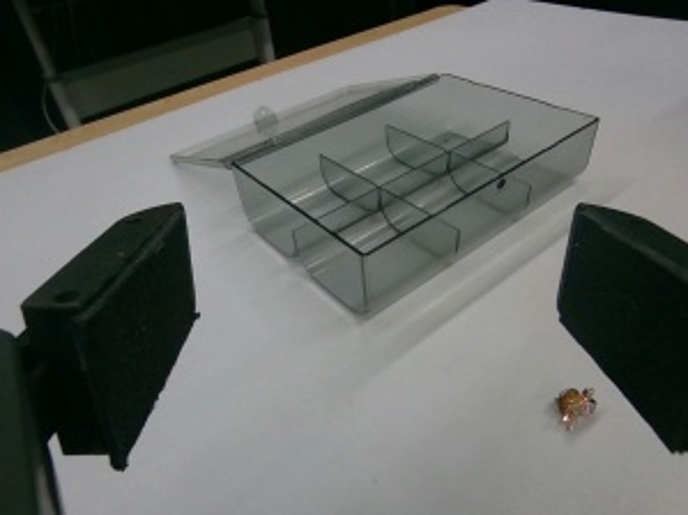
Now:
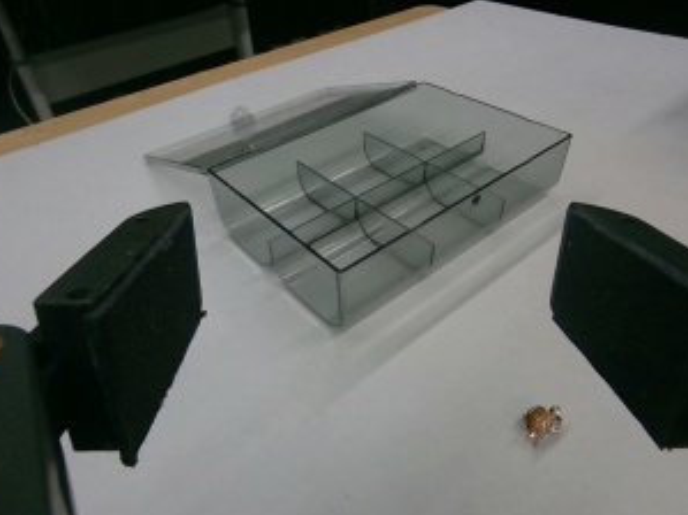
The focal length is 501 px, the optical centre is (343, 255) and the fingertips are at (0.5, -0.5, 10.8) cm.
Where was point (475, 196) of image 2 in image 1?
[499, 181]
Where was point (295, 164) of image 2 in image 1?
[318, 157]
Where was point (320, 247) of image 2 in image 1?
[347, 235]
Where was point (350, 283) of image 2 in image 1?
[374, 271]
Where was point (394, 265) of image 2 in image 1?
[418, 253]
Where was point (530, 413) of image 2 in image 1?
[562, 396]
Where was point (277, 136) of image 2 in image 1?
[300, 130]
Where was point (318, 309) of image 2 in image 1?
[343, 297]
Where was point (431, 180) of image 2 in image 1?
[455, 170]
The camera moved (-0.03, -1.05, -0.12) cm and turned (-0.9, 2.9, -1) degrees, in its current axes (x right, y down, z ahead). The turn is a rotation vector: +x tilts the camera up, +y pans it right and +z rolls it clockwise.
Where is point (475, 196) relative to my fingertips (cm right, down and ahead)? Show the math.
In image 1: (499, 181)
Lens distortion: small, but the shift is too small to rely on once the turn is undone
Depth by eye ≈ 26.1 cm
Right of the camera = (x − centre x) × depth ÷ focal length = (475 − 343) × 26.1 ÷ 501 = 6.9 cm
Down from the camera = (y − centre y) × depth ÷ focal length = (196 − 255) × 26.1 ÷ 501 = -3.1 cm
From the fingertips = (right, down, depth) − fingertips = (6.9, -3.1, 26.1) − (0.5, -0.5, 10.8) = (6.4, -2.6, 15.3) cm
Between the fingers? no
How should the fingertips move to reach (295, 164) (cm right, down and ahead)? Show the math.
In image 1: (318, 157)
Lens distortion: small
With the camera's turn undone = (318, 157) rotated by (0.9, -2.9, 1) degrees = (294, 148)
Disparity in y = 148 − 164 = -16 px
Pixels from centre = 148 − 255 = -107 px
Depth = (focal length × move down − pixels from centre × move ahead) ÷ disparity = (501 × (-1.05) − (-107) × (-0.12)) ÷ (-16) = (-526.05 − 12.84) ÷ (-16) = -538.89 ÷ (-16) = 33.7 cm
Right of the camera = (x − centre x) × depth ÷ focal length = (295 − 343) × 33.7 ÷ 501 = -3.2 cm
Down from the camera = (y − centre y) × depth ÷ focal length = (164 − 255) × 33.7 ÷ 501 = -6.1 cm
From the fingertips = (right, down, depth) − fingertips = (-3.2, -6.1, 33.7) − (0.5, -0.5, 10.8) = (-3.7, -5.6, 22.9) cm
Between the fingers? no
